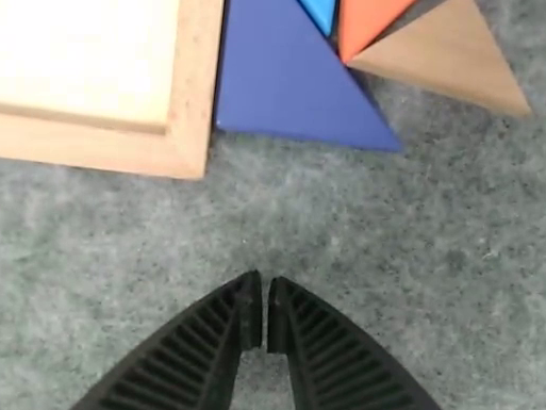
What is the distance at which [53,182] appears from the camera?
0.12 m

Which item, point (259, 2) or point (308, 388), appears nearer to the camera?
point (308, 388)

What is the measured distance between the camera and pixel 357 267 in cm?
13.3

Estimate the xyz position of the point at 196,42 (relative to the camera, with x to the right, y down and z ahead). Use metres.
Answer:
(-0.018, -0.039, 0.116)

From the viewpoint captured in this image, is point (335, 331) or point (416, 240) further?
point (416, 240)

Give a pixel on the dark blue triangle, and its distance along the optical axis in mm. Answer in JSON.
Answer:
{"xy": [283, 79], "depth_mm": 120}

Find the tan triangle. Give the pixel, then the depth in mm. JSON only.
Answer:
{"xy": [448, 59], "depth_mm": 119}

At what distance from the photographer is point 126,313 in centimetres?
12.9

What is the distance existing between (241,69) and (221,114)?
0.01 m

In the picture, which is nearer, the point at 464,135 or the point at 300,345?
the point at 300,345

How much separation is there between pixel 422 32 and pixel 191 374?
0.10 m

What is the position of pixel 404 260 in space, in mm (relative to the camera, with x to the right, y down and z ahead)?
(38, 16, 134)

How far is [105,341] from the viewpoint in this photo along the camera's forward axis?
0.424 feet

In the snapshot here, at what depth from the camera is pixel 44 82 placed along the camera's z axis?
0.393 ft

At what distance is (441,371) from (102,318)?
0.318 feet

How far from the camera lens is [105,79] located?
12.1 centimetres

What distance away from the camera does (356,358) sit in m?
0.10

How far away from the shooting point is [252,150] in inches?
5.01

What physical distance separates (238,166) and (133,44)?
0.128 ft
